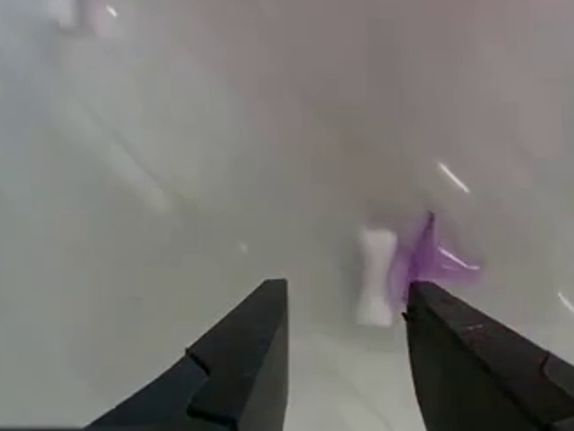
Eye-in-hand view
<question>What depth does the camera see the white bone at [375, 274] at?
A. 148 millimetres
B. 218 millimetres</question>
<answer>A. 148 millimetres</answer>
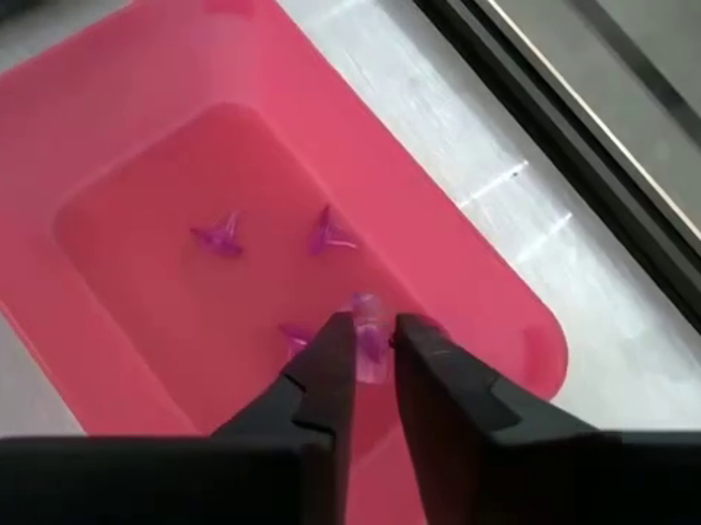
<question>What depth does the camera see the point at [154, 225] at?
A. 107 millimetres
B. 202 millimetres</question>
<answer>B. 202 millimetres</answer>
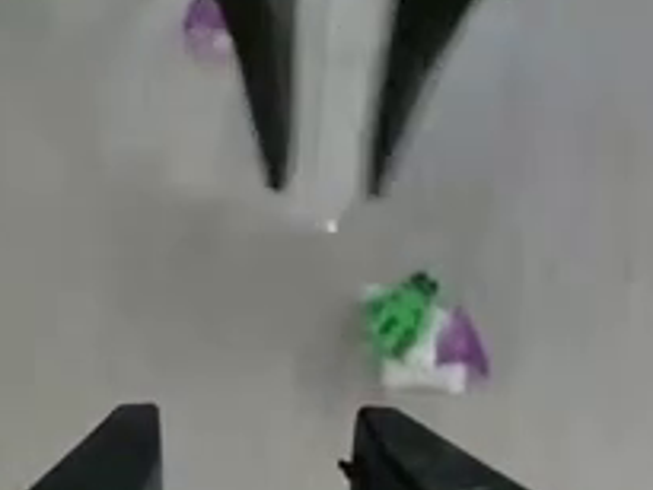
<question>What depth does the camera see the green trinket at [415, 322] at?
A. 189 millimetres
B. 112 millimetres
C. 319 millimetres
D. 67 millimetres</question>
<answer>C. 319 millimetres</answer>
